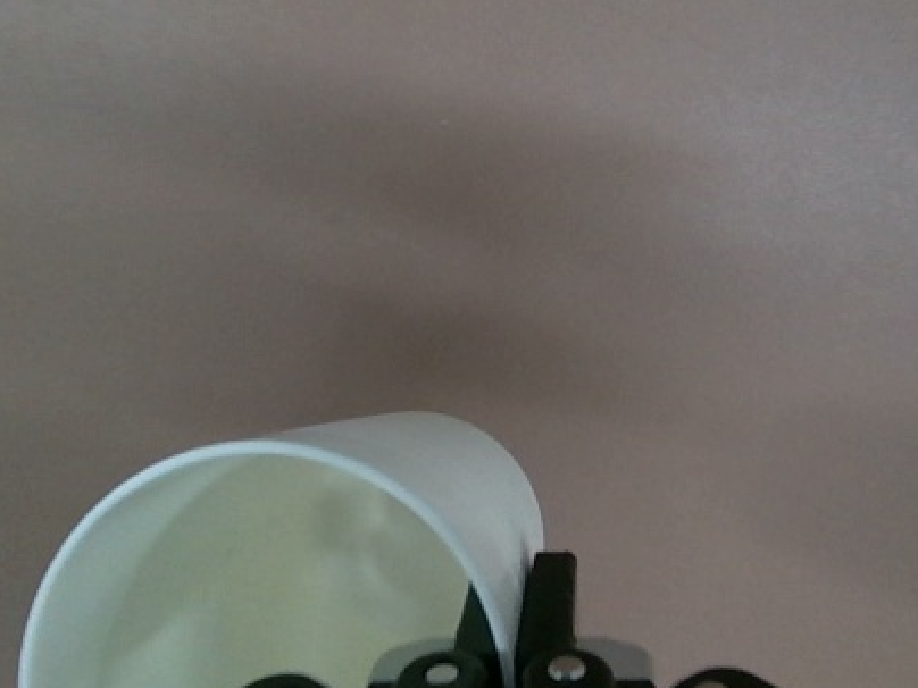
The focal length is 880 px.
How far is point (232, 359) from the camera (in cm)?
35.3
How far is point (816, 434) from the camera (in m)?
0.34
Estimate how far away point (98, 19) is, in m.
0.34
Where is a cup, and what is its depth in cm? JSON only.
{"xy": [307, 550], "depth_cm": 20.1}
